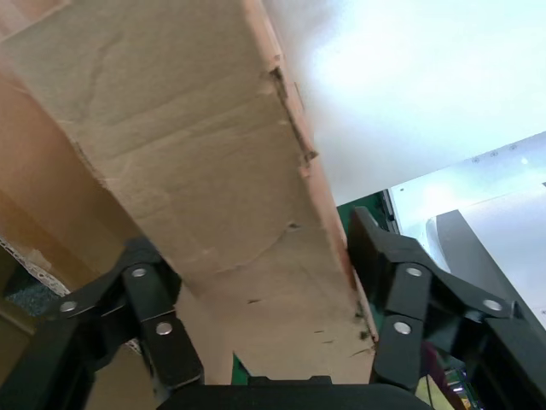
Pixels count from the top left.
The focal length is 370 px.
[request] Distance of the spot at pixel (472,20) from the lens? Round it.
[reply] The spot at pixel (472,20) lies at roughly 0.31 meters from the camera.
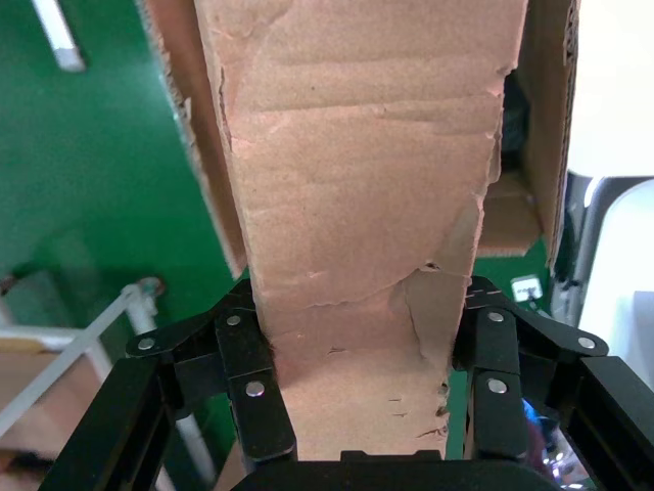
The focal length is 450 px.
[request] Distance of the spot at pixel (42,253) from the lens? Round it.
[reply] The spot at pixel (42,253) lies at roughly 1.60 meters from the camera.
